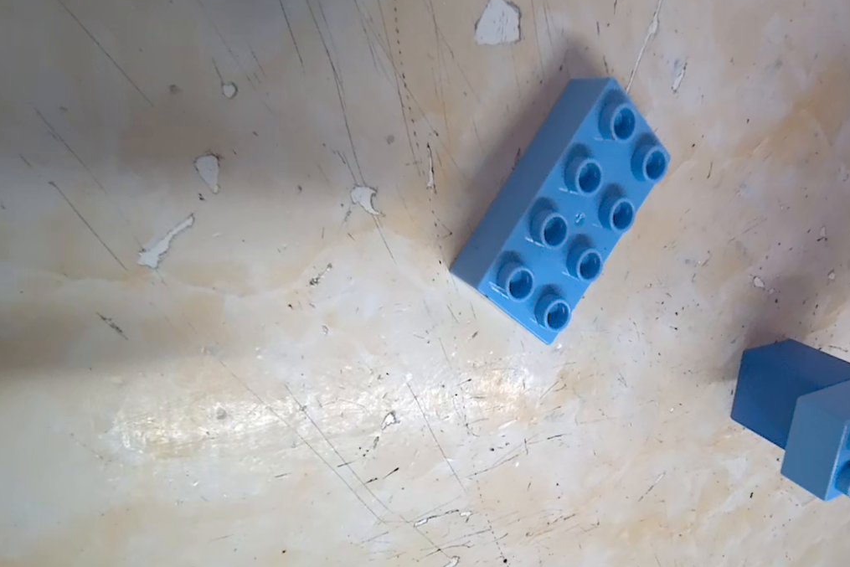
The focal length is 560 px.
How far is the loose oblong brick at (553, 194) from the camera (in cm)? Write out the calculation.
Physical span ~ 3.5 cm
Edge pixels: (515, 169), (620, 238)
Span in pixels = sqrt((620 - 515)**2 + (238 - 169)**2) = 126 px
Distance = focal length * physical span / span in pixels = 560 * 3.5 / 126 = 15.6 cm
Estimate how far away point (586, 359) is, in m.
0.202
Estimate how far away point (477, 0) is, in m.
0.143
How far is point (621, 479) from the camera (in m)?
0.234
